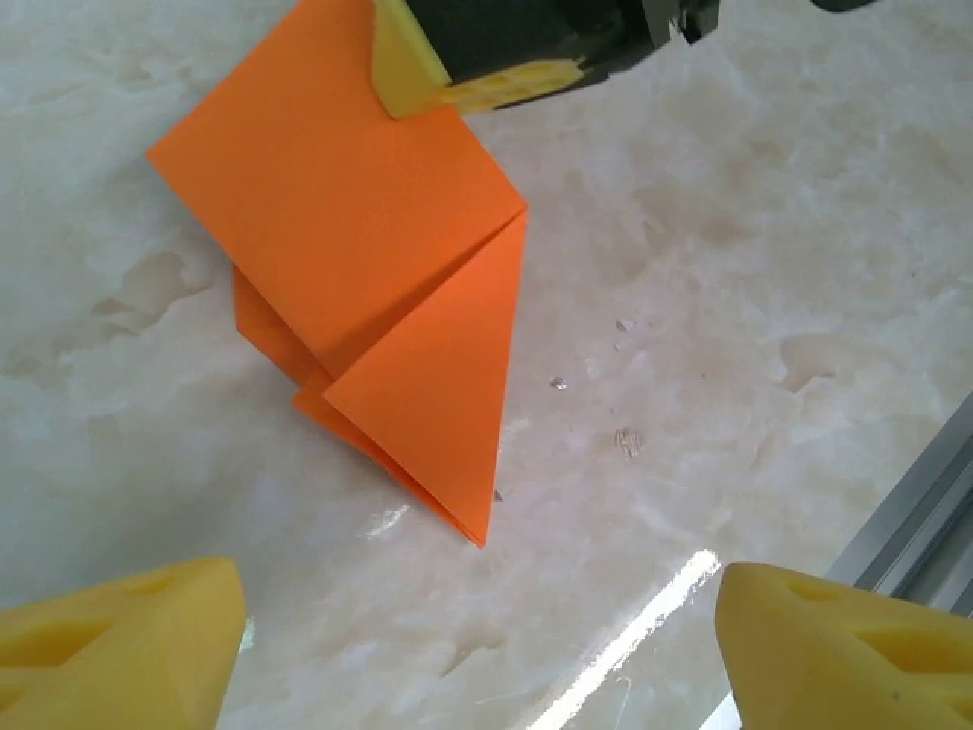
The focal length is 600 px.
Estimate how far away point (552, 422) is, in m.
0.265
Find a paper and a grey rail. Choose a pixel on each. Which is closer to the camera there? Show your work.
Paper: pixel (359, 242), depth ~ 19.6 cm
Grey rail: pixel (929, 504), depth ~ 29.5 cm
Comparison: 19.6 < 29.5
Answer: paper
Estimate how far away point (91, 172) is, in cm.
25.4
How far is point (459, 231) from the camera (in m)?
0.194
